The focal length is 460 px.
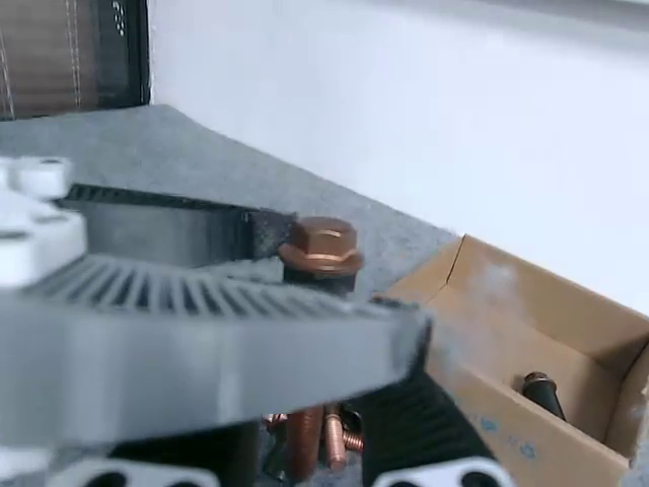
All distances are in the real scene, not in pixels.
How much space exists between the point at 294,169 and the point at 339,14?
18.8cm

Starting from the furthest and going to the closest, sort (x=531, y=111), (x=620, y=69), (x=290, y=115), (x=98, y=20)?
(x=98, y=20) > (x=290, y=115) > (x=531, y=111) > (x=620, y=69)

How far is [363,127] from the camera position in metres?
0.530

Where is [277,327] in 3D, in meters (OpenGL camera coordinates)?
(-0.009, -0.012, -0.066)

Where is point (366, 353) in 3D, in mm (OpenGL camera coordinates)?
(5, -18, -75)

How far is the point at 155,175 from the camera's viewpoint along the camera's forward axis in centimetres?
51.2

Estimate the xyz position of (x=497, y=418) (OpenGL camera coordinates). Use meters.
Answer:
(0.084, -0.091, -0.239)

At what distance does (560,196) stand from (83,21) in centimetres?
67.5

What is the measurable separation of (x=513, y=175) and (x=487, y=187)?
0.094 ft

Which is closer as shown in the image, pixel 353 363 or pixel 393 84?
pixel 353 363

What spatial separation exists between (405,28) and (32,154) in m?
0.425

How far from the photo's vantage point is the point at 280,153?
0.617m

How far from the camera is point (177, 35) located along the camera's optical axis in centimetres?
66.4

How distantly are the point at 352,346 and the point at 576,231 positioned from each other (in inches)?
16.75

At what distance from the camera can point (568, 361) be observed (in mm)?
340

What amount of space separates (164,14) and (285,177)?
1.075ft

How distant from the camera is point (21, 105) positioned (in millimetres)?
656

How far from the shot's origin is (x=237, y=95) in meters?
0.631

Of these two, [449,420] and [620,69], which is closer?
[449,420]

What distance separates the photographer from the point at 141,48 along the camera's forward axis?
0.705 metres

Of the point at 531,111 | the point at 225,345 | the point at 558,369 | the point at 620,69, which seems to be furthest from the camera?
the point at 531,111

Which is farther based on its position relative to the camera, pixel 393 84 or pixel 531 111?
pixel 393 84

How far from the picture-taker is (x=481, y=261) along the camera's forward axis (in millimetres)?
378
